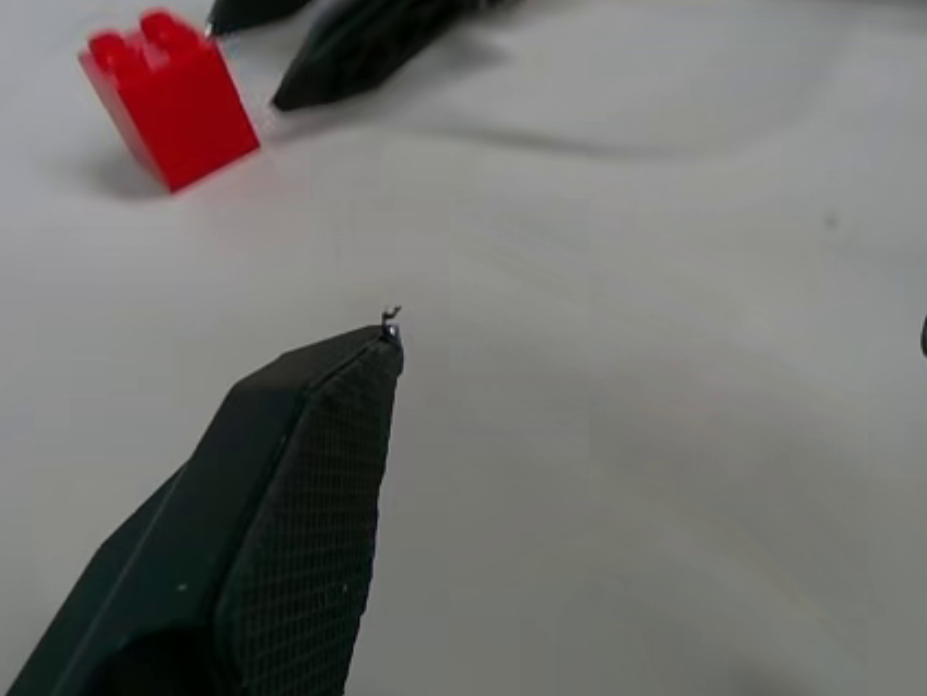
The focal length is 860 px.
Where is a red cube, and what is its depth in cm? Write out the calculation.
Pixel: (160, 75)
Endpoints: (136, 31), (209, 170)
Size in the image = √((209 - 136)² + (170 - 31)²) = 157 px
Actual size ≈ 4.4 cm
Distance from the camera = focal length · actual size / size in the image = 860 · 4.4 / 157 = 24.1 cm
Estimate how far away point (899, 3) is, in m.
0.30
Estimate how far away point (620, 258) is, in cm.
21.5
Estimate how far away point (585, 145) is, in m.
0.25
